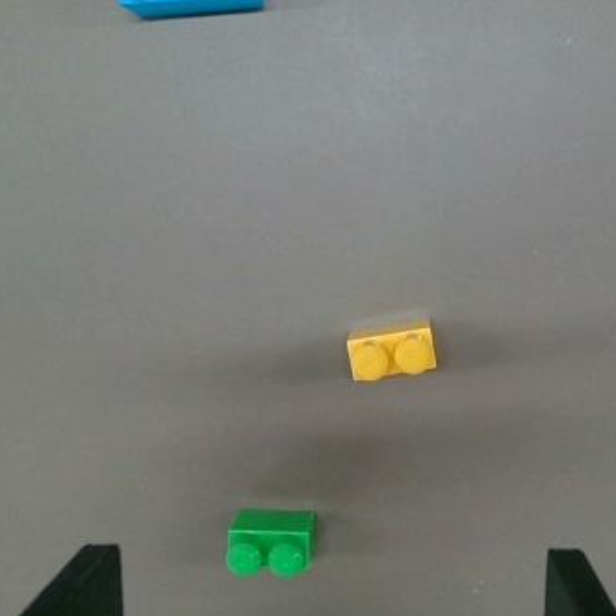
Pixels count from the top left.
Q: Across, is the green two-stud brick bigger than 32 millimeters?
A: Yep
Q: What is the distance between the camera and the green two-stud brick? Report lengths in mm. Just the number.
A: 546
